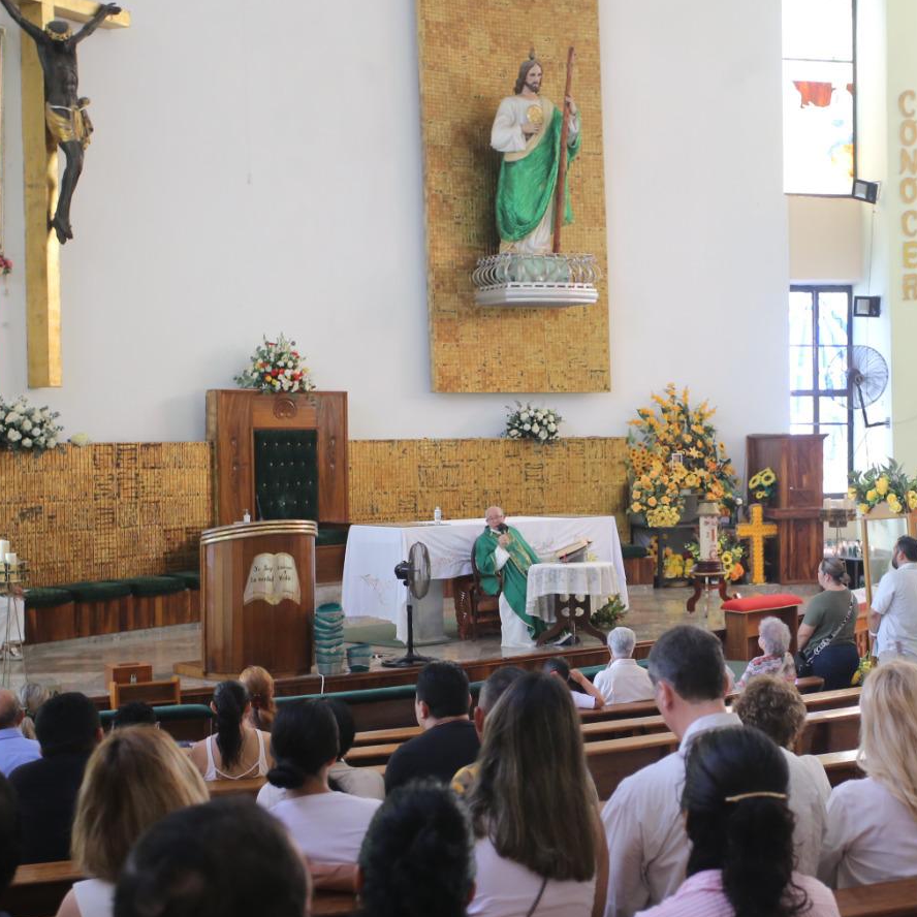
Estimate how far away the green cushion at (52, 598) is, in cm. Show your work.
Endpoints: (25, 599), (73, 595)
True span ≈ 34.8 cm
Span in pixels = √((73 − 25)² + (599 − 595)²) = 48 px
Focal length ≈ 1480 px
Distance = focal length × true span / span in pixels = 1480 × 34.8 / 48 = 1073.0 cm
